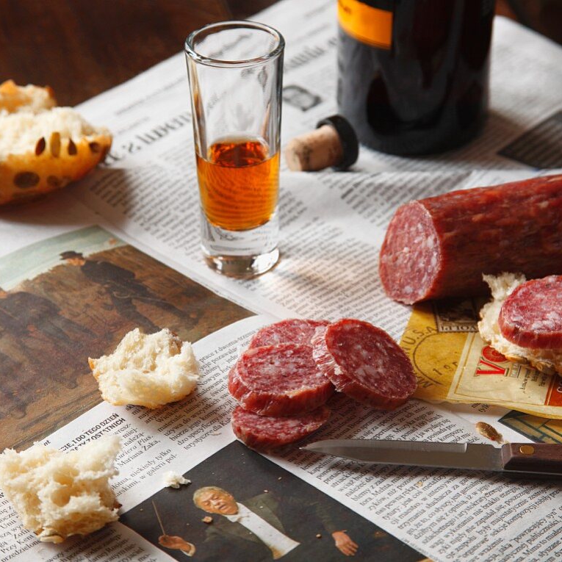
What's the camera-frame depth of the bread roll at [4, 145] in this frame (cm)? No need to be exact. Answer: Depth: 61 centimetres.
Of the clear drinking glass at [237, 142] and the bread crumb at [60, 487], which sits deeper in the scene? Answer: The clear drinking glass is further.
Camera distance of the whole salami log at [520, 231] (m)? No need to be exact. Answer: I'd say 0.54 metres.
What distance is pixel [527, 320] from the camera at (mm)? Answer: 517 millimetres, roughly.
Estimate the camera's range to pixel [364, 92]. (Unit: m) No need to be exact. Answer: I'd say 0.64 metres.
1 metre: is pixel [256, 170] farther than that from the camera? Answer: No.
